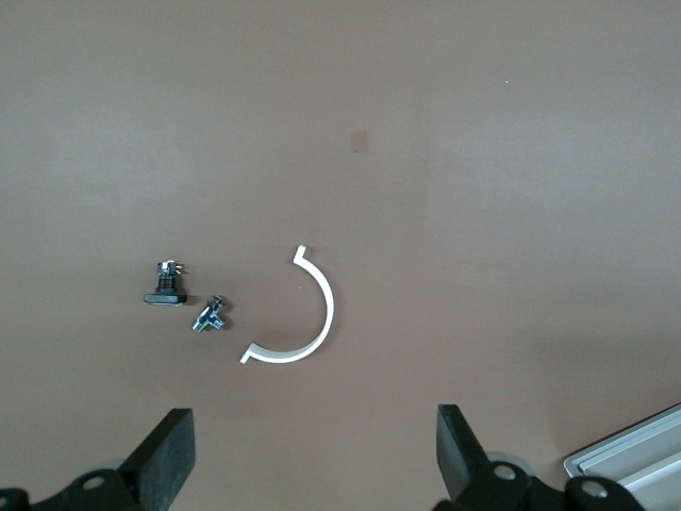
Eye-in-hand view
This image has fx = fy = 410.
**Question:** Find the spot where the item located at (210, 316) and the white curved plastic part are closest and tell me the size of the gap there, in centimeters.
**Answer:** 4.7 centimeters

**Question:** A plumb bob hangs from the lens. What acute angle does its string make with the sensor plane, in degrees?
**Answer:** 83 deg

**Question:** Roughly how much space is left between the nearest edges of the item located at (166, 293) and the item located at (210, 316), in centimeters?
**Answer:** 2.8 centimeters

